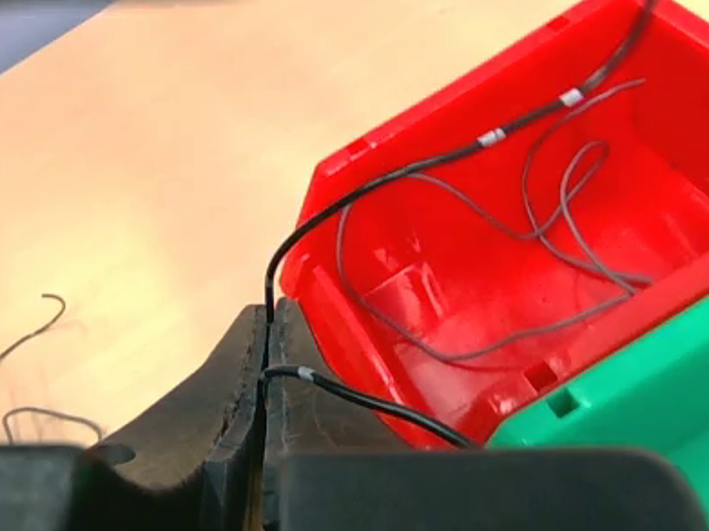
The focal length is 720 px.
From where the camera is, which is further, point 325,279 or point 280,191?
point 280,191

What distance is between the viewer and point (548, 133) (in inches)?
11.75

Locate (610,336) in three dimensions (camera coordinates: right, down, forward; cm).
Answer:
(6.9, 1.9, 20.2)

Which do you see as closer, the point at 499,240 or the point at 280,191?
the point at 499,240

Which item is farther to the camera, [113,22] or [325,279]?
[113,22]

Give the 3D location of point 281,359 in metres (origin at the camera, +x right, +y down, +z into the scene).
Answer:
(-0.011, 0.014, 0.108)

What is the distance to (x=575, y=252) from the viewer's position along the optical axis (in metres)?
0.303

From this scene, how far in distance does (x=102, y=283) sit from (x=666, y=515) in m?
0.381

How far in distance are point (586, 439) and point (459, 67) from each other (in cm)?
23.8

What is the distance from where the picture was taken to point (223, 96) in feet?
1.432

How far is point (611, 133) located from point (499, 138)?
0.057 meters

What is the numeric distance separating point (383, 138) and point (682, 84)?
0.110m

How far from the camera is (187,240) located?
381 millimetres

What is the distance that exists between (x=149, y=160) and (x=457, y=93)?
0.228 metres

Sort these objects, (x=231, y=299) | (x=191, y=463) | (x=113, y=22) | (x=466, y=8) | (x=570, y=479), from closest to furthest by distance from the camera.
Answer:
(x=570, y=479) → (x=191, y=463) → (x=231, y=299) → (x=466, y=8) → (x=113, y=22)

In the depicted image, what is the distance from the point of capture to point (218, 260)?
1.201 feet

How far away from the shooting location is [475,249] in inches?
12.54

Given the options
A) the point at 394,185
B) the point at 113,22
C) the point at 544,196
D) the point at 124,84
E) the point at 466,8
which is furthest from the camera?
the point at 113,22

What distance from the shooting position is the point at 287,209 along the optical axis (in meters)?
0.370

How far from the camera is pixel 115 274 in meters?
0.385

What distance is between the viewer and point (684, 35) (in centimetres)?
24.9

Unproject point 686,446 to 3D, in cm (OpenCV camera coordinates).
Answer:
(11.1, 6.0, 25.1)
